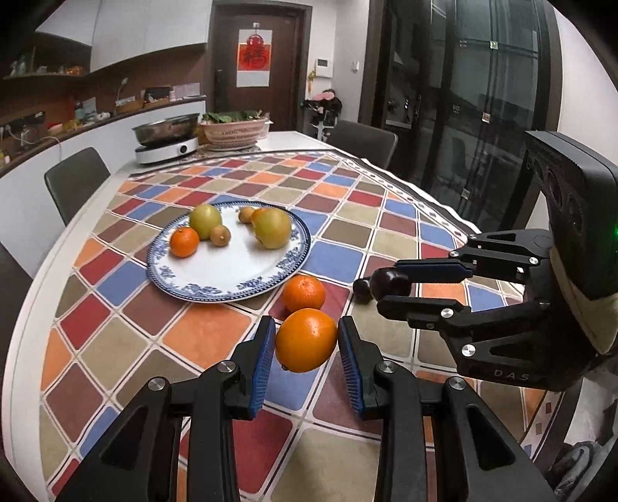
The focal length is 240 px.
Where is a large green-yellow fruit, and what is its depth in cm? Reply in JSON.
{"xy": [273, 224], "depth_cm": 27.8}
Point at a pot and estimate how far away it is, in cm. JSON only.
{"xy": [174, 129], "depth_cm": 59.6}
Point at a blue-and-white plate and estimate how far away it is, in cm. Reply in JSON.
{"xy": [239, 270], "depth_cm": 26.4}
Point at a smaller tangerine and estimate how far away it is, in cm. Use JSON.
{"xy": [185, 239], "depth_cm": 26.5}
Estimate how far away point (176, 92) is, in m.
1.41
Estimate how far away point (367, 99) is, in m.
1.60
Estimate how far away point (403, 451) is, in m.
0.04
